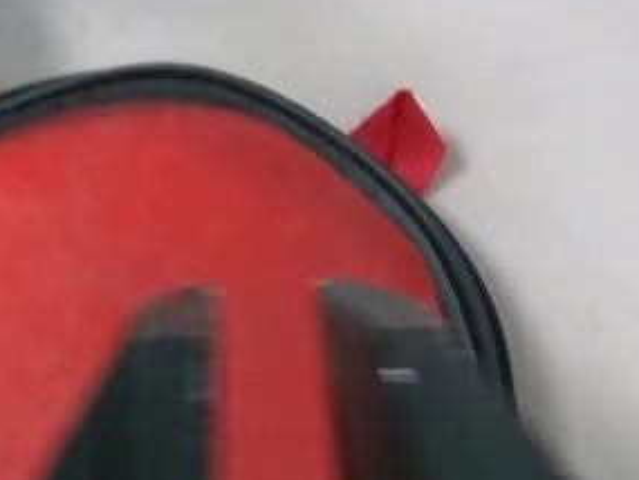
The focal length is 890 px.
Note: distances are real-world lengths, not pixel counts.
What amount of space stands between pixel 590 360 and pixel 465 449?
14.3 centimetres

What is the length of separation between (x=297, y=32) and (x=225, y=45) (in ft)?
0.07

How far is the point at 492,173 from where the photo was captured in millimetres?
236

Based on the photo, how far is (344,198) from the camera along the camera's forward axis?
21.1cm

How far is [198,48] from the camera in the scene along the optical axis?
265 millimetres

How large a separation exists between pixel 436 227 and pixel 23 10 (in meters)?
0.16

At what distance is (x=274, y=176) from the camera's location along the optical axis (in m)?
0.21

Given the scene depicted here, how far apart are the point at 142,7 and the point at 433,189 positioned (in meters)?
0.11

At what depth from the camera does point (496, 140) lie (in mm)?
243

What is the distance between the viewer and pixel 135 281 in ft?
0.65

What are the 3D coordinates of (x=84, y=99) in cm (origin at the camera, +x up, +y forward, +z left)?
(3.8, 23.1, 6.3)

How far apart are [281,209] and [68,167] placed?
0.06 meters

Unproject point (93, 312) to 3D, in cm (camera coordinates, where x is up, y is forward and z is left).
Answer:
(-1.7, 19.4, 5.1)

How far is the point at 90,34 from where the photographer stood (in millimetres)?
269

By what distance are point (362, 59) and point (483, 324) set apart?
10.0cm

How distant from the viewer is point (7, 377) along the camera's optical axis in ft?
0.61

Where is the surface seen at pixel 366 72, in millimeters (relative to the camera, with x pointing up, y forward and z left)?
(48, 258, -13)

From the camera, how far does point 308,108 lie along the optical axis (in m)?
0.25
